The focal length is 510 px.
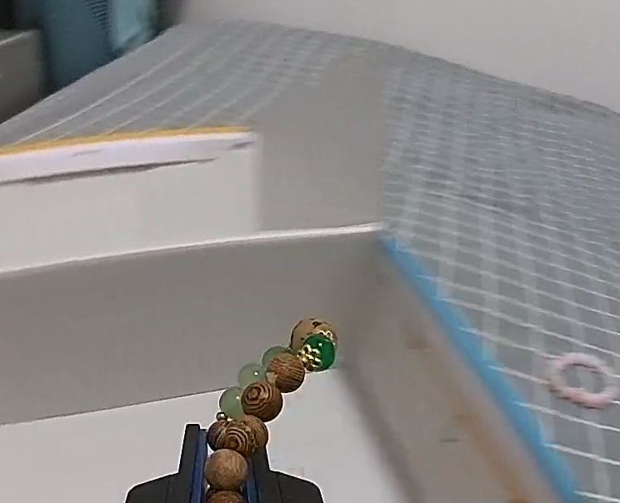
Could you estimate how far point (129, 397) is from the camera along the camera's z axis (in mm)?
305

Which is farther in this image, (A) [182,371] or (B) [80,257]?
(A) [182,371]

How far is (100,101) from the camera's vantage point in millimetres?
819

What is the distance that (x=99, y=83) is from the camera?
88.2 cm

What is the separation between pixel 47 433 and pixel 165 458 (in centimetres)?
7.9

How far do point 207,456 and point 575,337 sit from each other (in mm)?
469

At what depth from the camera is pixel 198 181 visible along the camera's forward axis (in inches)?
19.39

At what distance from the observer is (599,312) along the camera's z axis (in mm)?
514

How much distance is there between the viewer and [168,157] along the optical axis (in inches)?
18.92

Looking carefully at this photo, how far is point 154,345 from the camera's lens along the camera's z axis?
0.946ft

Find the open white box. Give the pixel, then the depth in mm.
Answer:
(91, 316), 259 mm

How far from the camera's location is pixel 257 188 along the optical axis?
51.7 cm

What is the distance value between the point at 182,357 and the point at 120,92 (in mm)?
707

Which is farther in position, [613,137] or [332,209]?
[613,137]

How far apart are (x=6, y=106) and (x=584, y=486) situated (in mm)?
997

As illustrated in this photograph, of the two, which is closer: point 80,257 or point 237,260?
point 80,257

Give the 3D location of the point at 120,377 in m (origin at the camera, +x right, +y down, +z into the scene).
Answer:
(-0.115, 0.076, 0.292)

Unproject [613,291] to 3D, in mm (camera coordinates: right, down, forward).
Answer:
(386, 35, 565)

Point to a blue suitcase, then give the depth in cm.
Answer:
(82, 17), 92.4 cm
